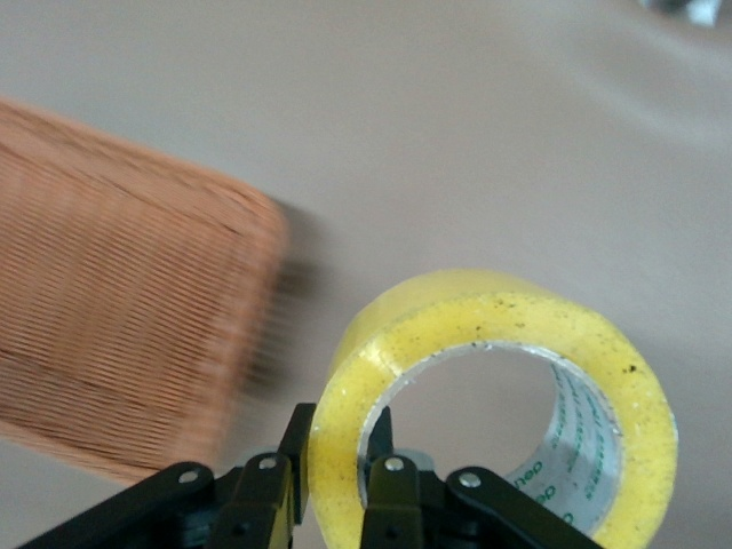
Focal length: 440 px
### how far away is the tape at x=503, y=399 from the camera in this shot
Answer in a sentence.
The distance between the lens and the tape at x=503, y=399 is 38.4 centimeters.

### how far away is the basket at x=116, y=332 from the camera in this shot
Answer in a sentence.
The distance between the lens and the basket at x=116, y=332 is 38.9 centimeters.

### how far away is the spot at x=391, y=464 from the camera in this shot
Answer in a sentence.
The distance between the lens and the spot at x=391, y=464 is 11.8 centimeters.

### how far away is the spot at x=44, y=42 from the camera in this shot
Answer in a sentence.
The distance between the lens and the spot at x=44, y=42 is 38.6 centimeters.

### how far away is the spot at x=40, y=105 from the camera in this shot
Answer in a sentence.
The distance between the lens and the spot at x=40, y=105 is 38.8 centimeters.

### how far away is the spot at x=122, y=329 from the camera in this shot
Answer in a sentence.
The distance between the lens and the spot at x=122, y=329 is 38.8 centimeters.

